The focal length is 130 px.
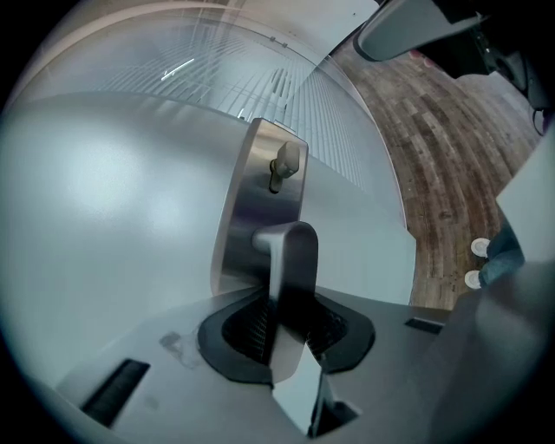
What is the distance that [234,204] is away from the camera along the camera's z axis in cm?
11.4

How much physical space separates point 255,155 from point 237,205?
54 millimetres

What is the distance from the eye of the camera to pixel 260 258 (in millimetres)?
116

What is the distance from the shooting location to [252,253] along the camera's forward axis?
0.378 ft

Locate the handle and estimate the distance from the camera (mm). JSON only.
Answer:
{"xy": [291, 256], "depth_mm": 83}

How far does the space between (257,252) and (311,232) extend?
0.055 metres

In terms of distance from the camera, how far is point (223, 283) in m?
0.106

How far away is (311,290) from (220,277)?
0.078 metres

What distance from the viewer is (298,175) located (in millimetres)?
134

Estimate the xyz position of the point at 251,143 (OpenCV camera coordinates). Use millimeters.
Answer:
(-28, -80, 122)

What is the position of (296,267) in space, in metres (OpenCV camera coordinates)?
(0.011, 0.030, 0.083)

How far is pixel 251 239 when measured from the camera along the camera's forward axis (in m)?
0.116

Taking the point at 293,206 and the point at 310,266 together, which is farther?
the point at 293,206

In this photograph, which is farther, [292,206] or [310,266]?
[292,206]

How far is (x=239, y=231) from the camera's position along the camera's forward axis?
11.5 centimetres

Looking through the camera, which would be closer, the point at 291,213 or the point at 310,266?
the point at 310,266

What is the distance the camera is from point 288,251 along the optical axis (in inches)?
3.24
